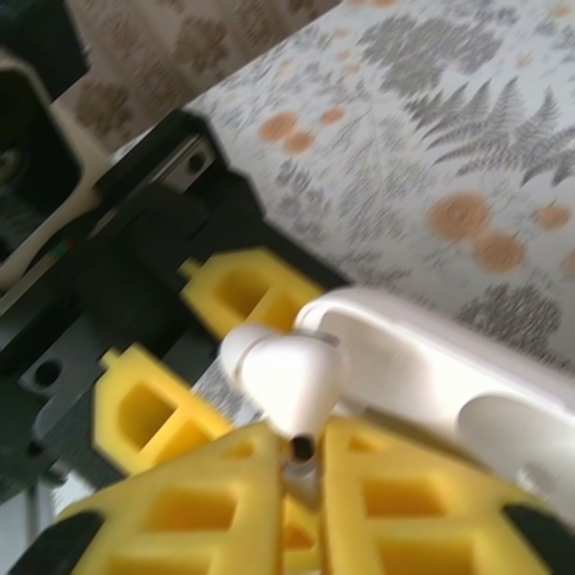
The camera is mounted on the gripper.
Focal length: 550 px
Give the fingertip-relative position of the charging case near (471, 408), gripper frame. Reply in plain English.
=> 0.027 metres right, 0.012 metres up and 0.004 metres back from the fingertips.
